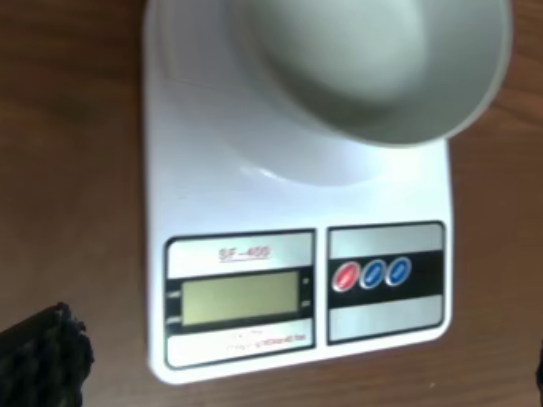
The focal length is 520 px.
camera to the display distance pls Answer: 22.7 cm, roughly.
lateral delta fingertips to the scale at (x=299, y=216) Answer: 0.8 cm left, roughly.
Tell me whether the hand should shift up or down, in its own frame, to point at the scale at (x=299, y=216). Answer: Go down.
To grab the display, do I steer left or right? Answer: Left, no doubt.
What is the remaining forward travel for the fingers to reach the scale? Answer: Around 13.0 cm to go.
